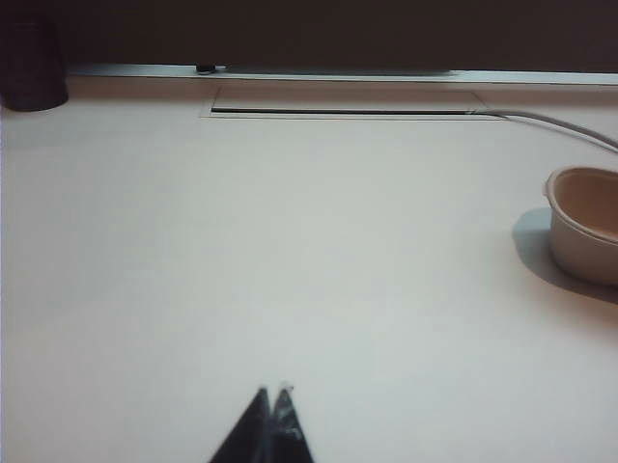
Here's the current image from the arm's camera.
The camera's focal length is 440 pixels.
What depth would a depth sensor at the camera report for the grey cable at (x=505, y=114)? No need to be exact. roughly 0.57 m
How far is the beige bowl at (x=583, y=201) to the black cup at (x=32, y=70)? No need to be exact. roughly 0.59 m
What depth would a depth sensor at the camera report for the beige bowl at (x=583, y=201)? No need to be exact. roughly 0.36 m
